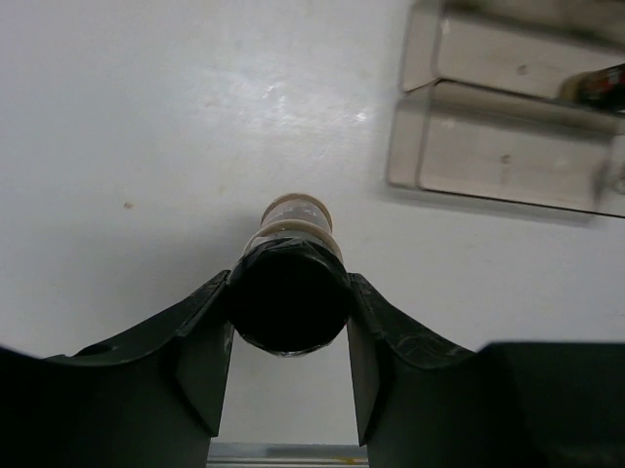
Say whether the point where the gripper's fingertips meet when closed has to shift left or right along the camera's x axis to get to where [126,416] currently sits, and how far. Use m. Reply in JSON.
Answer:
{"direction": "left", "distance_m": 0.023}

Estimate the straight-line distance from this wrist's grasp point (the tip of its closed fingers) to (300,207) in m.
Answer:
0.053

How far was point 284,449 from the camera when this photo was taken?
0.361 m

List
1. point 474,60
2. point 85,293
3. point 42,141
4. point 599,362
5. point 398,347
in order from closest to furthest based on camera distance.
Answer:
point 599,362
point 398,347
point 42,141
point 85,293
point 474,60

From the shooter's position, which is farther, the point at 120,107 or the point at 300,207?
the point at 120,107

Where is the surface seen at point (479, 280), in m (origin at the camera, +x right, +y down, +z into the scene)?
(0.167, 0.041, 0.366)

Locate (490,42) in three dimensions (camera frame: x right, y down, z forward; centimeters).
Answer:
(16.1, -17.0, 33.0)

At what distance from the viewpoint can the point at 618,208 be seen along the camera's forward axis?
37.9 centimetres

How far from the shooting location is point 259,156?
1.027 ft

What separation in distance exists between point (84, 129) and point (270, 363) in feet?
0.803

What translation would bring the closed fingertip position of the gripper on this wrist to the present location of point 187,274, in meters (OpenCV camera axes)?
(-0.092, 0.014, 0.169)

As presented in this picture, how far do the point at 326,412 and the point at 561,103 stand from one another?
33.8 cm

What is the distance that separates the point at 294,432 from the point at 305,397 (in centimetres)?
3.7

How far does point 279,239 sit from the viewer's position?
0.425 ft

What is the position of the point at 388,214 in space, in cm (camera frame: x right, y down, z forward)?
(7.3, -2.1, 34.0)

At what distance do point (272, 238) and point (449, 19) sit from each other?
29.5cm

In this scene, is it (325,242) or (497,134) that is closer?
(325,242)

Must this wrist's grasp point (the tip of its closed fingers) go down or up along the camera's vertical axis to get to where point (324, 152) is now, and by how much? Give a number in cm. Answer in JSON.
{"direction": "up", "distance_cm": 8.8}

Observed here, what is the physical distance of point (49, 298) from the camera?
0.304 meters

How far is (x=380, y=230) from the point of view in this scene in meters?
0.341

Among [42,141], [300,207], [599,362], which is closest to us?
[599,362]

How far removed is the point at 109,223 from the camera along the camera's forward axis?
30.2cm

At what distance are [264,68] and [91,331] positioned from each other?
0.839ft

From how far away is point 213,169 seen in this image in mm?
309

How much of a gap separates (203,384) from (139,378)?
3.9 centimetres

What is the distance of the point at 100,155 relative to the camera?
0.961 feet

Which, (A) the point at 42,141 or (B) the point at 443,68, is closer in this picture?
(A) the point at 42,141
